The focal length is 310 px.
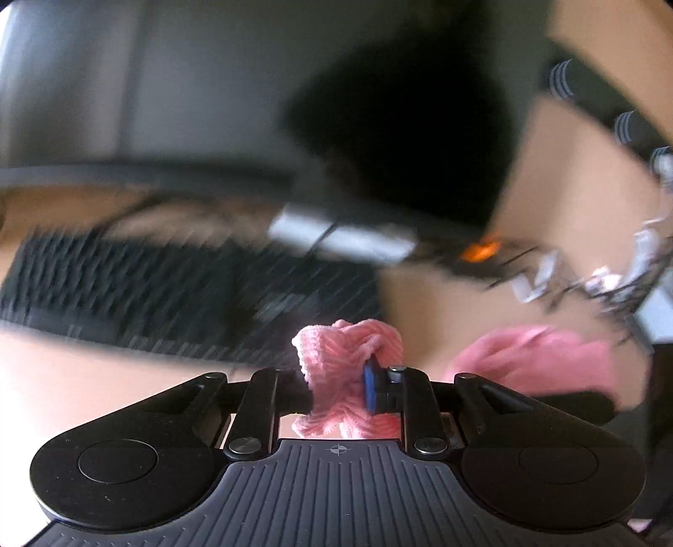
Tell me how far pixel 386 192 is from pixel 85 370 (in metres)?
0.336

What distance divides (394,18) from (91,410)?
42.6cm

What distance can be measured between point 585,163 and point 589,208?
9.0 centimetres

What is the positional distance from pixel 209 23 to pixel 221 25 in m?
0.013

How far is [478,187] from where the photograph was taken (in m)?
0.286

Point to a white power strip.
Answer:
(337, 236)

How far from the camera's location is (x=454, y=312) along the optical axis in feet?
1.285

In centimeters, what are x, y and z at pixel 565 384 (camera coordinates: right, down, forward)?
(27.3, 12.8, 28.7)

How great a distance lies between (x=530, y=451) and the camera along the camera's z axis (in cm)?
5.1

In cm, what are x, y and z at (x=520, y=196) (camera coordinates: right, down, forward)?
(28.4, -12.7, 41.8)

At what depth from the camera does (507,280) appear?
47.3cm

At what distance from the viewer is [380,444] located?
6.2cm

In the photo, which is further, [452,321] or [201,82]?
[452,321]

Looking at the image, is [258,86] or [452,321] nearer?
[258,86]

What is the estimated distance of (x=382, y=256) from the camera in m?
0.413

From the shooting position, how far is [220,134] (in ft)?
0.836

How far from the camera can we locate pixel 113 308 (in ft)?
0.758
